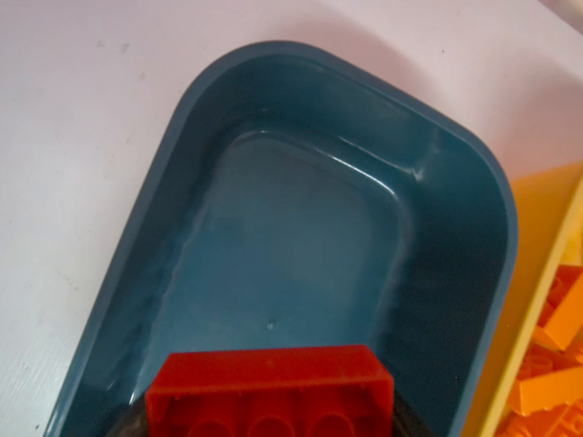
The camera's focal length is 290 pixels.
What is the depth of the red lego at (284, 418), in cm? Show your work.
Physical span ≈ 6.5 cm
Opposite edges: (146, 418), (392, 418)
Span in the image = 392 − 146 = 246 px
Distance = focal length × physical span ÷ span in the image = 290 × 6.5 ÷ 246 = 7.7 cm
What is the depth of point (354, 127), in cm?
15.4
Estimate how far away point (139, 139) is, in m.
0.173
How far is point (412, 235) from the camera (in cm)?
18.7
